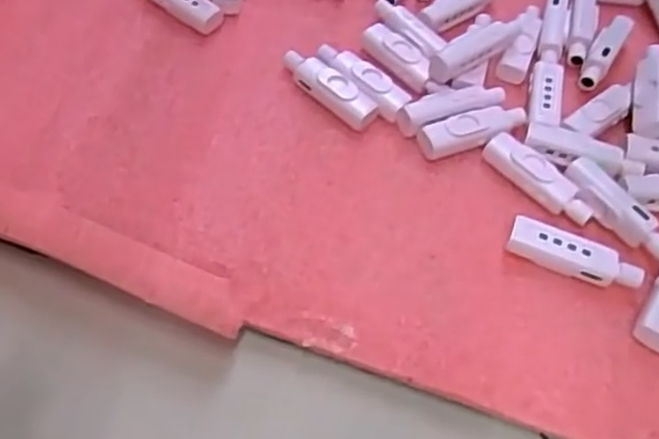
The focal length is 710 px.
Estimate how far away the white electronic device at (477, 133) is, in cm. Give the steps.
Opposite edges: (419, 145), (525, 115)
Real span ≈ 5.4 cm
Span in the image = √((525 - 419)² + (145 - 115)²) = 110 px
Depth = focal length × real span / span in the image = 710 × 5.4 / 110 = 34.9 cm
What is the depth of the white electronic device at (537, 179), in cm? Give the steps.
Opposite edges: (490, 139), (590, 219)
Real span ≈ 6.0 cm
Span in the image = √((590 - 490)² + (219 - 139)²) = 128 px
Depth = focal length × real span / span in the image = 710 × 6.0 / 128 = 33.3 cm
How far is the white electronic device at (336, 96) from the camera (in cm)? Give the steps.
Opposite edges: (285, 54), (371, 121)
Real span ≈ 5.5 cm
Span in the image = √((371 - 285)² + (121 - 54)²) = 109 px
Depth = focal length × real span / span in the image = 710 × 5.5 / 109 = 35.8 cm
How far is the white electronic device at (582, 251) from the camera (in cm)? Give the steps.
Opposite edges: (509, 232), (643, 282)
Real span ≈ 6.1 cm
Span in the image = √((643 - 509)² + (282 - 232)²) = 143 px
Depth = focal length × real span / span in the image = 710 × 6.1 / 143 = 30.3 cm
